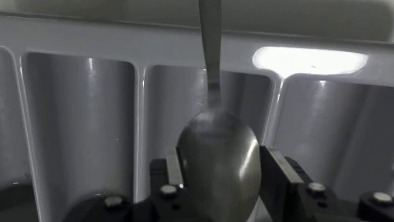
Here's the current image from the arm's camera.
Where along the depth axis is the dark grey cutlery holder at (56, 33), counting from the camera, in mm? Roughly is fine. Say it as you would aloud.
three hundred fifty-seven millimetres
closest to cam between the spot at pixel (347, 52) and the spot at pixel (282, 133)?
the spot at pixel (347, 52)
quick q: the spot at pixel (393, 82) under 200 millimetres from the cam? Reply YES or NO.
NO
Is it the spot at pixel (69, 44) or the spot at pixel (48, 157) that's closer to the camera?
the spot at pixel (69, 44)
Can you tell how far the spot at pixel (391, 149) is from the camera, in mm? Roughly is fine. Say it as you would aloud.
three hundred ninety-two millimetres
